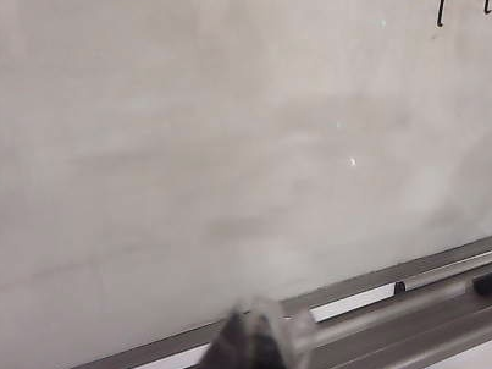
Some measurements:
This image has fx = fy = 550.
The left/right gap between the gripper fingers and the whiteboard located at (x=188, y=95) measures sixty-one millimetres left.
